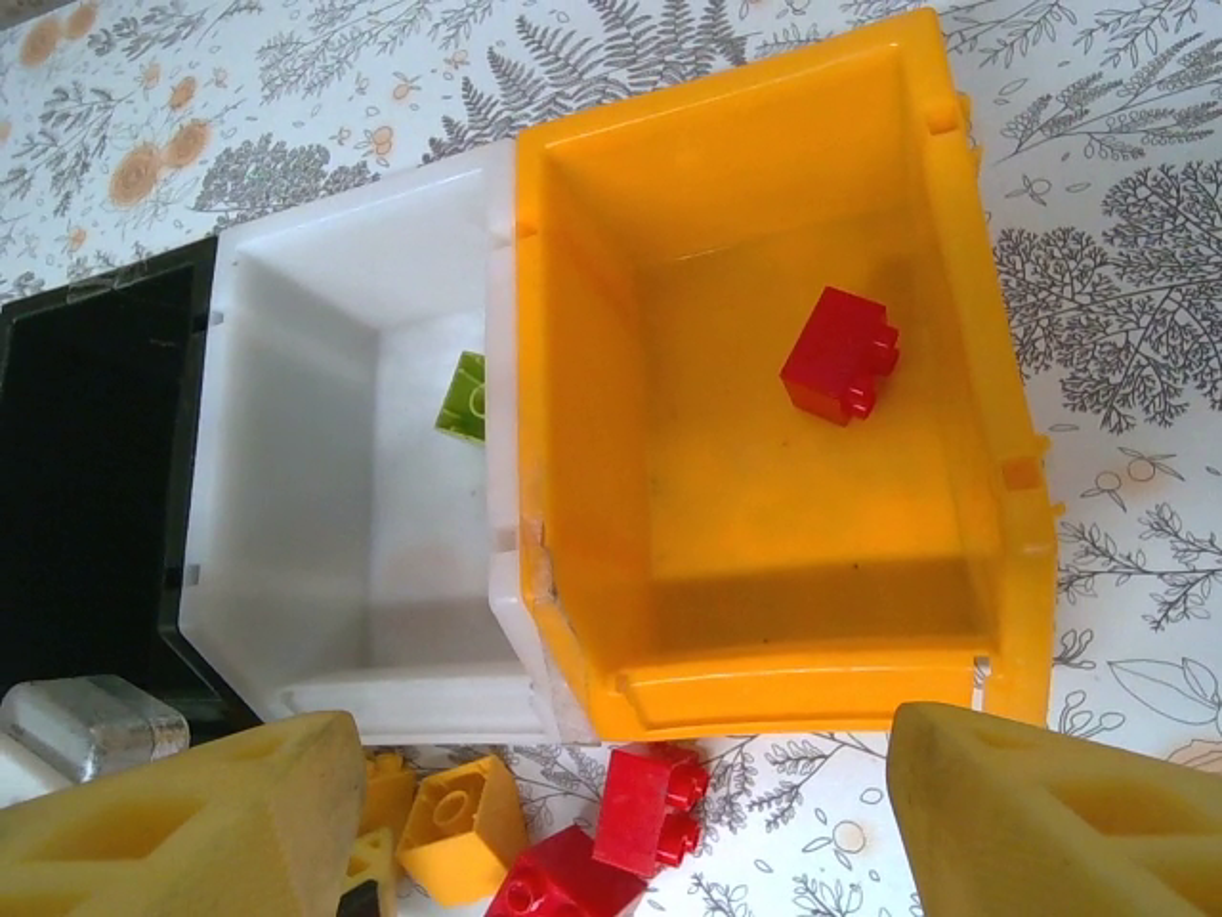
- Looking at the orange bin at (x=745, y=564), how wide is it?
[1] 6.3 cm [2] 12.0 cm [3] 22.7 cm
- 2
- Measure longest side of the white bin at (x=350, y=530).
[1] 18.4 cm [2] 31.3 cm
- 1
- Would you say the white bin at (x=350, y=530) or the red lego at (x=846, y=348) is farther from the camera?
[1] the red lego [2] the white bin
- 2
